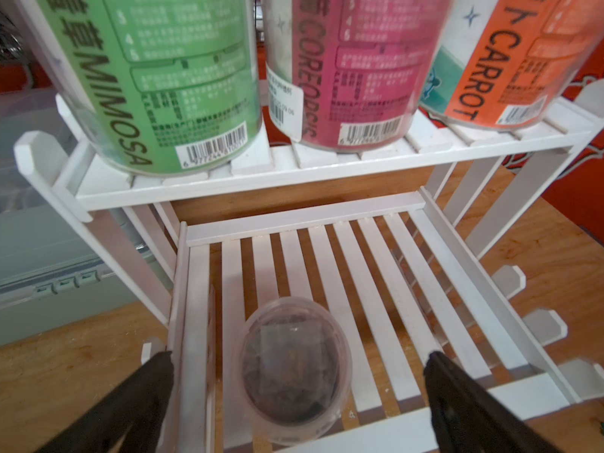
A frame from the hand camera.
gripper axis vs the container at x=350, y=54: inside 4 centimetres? nope
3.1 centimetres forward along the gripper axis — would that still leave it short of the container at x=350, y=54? yep
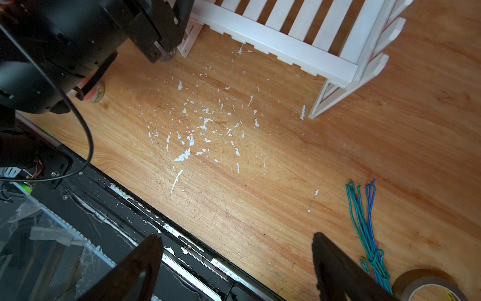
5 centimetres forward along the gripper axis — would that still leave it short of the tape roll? yep
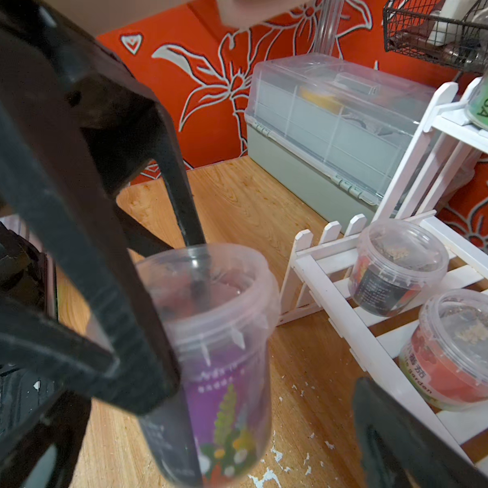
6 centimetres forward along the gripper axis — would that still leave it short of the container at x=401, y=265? yep
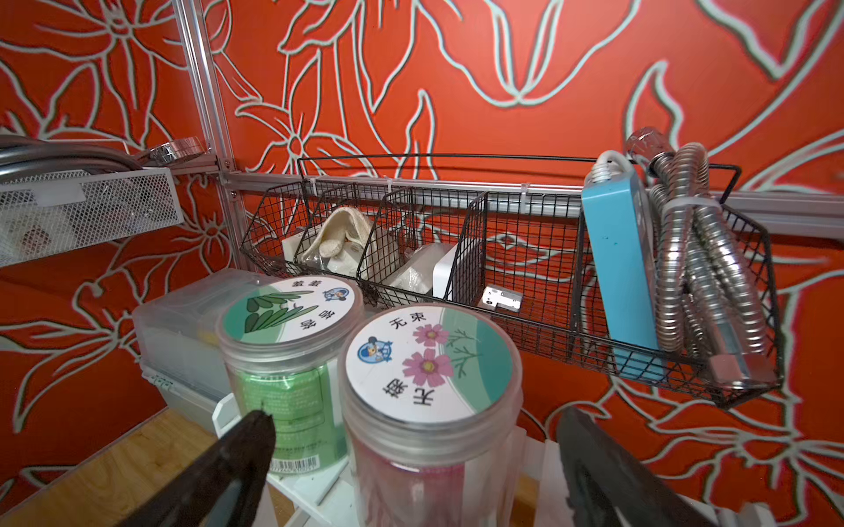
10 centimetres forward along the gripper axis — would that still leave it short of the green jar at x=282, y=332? nope
